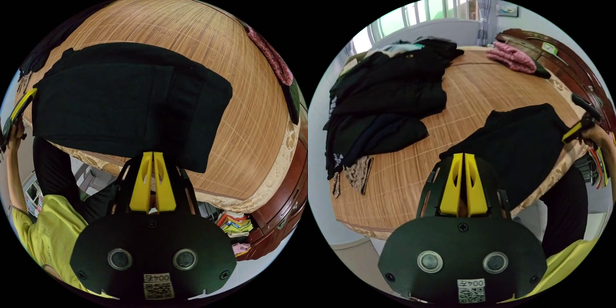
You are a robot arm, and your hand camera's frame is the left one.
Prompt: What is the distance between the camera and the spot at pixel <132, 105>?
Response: 16.1 cm

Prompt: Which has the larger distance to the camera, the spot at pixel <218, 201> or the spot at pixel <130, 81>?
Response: the spot at pixel <218, 201>

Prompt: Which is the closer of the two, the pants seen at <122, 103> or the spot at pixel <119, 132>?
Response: the pants seen at <122, 103>

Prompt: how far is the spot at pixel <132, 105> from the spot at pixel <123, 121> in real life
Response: 3.9 cm

